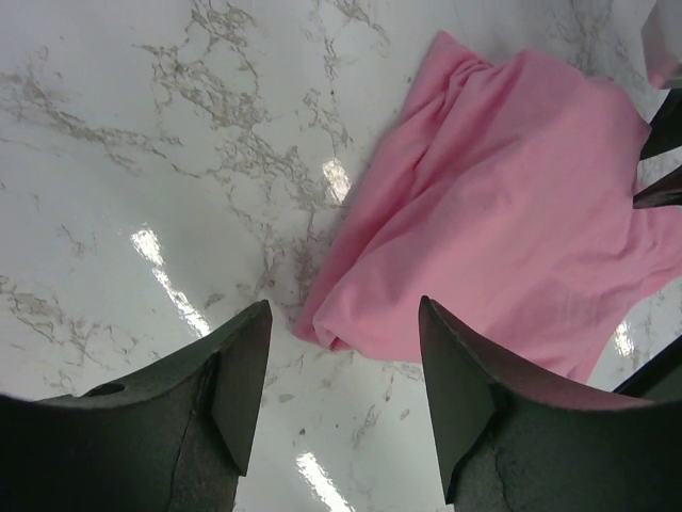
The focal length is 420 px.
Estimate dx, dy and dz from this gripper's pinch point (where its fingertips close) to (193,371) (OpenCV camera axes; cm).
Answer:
(-3.0, 0.5, -6.5)

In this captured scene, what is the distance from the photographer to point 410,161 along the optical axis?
263 millimetres

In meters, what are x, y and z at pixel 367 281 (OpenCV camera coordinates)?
(0.011, 0.013, 0.241)

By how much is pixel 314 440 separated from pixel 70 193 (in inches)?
9.27

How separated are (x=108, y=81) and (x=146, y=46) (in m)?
0.03

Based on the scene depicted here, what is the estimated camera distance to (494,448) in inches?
2.91

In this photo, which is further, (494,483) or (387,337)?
(387,337)

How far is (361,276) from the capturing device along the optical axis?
0.24m

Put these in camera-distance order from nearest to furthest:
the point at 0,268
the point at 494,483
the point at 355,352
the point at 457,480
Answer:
the point at 494,483, the point at 457,480, the point at 0,268, the point at 355,352

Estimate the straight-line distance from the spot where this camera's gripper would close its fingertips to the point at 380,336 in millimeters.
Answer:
100

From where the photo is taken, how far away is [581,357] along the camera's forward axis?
35.6 cm

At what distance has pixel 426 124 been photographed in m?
0.27

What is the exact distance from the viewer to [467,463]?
0.09 meters

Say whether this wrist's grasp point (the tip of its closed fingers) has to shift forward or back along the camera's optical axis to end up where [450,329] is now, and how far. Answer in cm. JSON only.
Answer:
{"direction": "back", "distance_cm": 3.8}

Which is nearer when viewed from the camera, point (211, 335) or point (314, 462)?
point (211, 335)

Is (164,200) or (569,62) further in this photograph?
(569,62)

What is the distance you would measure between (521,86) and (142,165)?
9.12 inches

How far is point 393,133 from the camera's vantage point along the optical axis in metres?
0.27

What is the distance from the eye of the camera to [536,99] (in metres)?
0.25

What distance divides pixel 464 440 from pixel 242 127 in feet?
0.72

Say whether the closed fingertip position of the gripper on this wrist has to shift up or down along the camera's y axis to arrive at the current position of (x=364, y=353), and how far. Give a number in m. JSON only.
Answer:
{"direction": "down", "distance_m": 0.038}

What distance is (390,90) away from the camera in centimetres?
27.9

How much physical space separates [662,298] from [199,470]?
494mm

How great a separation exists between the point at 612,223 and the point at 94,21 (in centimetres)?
37.5

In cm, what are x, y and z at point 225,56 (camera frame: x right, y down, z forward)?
(-7.1, -11.7, 24.1)

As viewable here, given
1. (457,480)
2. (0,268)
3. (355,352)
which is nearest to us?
(457,480)

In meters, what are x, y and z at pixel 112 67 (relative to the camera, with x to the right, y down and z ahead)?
(-0.127, -0.103, 0.224)
